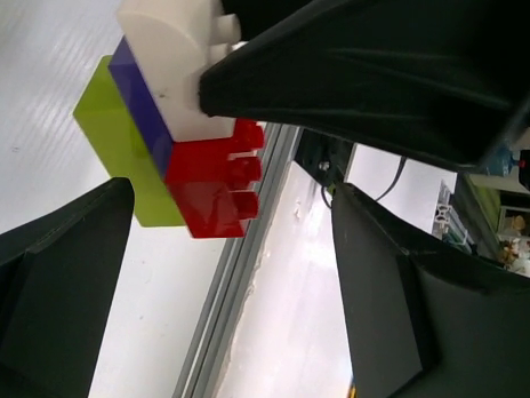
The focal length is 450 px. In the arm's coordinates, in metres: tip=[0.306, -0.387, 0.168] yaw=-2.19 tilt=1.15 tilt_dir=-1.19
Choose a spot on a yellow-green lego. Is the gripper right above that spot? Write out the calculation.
Yellow-green lego: at (103, 117)
Spot straight below the gripper: (226, 191)
Gap right in the picture ~ -0.033 m
Gap up in the picture ~ 0.024 m
Picture right, in the arm's axes = (cos(yaw), sin(yaw)) = (cos(-2.19), sin(-2.19)) = (-0.580, -0.814)
Picture up, in the arm's axes = (-sin(yaw), cos(yaw)) = (0.814, -0.580)
Move = gap right * picture right + gap up * picture up = -0.033 * (-0.580, -0.814) + 0.024 * (0.814, -0.580) = (0.039, 0.013) m
Goal = tip + move = (0.306, -0.387) + (0.039, 0.013) = (0.345, -0.374) m
Distance to move = sqrt(0.039**2 + 0.013**2) = 0.041 m
Lined up (within 0.02 m)? 0.041 >= 0.02, so no
